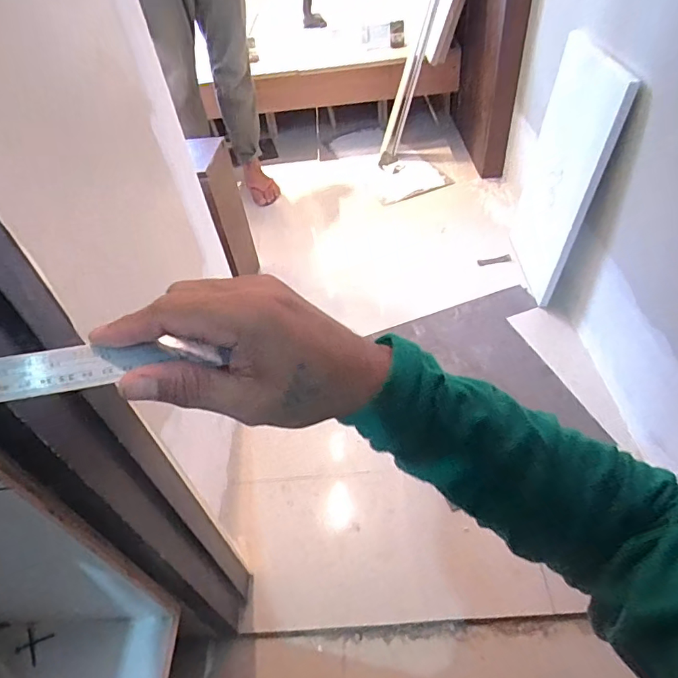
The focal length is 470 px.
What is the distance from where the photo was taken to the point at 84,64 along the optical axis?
2.009 ft

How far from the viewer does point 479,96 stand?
157.5 cm

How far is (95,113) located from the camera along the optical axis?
0.639 m

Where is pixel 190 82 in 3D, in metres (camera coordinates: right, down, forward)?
(-0.438, -0.759, 1.403)

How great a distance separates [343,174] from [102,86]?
1.280m

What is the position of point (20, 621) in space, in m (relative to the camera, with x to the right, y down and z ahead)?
(-0.435, 0.386, 0.646)

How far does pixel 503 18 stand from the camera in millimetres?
1272

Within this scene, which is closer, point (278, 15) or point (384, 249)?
point (384, 249)

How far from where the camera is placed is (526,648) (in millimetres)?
741

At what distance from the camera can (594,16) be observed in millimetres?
945

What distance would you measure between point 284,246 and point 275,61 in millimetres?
963

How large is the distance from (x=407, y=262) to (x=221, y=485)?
0.950 m

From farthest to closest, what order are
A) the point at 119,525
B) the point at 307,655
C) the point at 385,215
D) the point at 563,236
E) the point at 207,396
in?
the point at 385,215, the point at 563,236, the point at 307,655, the point at 119,525, the point at 207,396

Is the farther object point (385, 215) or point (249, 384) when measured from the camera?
point (385, 215)

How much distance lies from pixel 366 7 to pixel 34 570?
6.414 ft

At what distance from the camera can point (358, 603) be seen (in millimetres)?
821

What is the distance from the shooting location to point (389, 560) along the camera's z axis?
0.864 meters

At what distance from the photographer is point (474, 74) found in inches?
62.15

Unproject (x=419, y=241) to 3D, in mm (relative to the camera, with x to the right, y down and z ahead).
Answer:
(262, -320, 1547)

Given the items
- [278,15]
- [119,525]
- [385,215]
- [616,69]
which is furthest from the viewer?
[278,15]

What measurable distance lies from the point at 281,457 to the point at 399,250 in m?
0.862

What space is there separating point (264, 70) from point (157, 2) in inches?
39.15

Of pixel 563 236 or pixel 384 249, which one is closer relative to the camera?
pixel 563 236
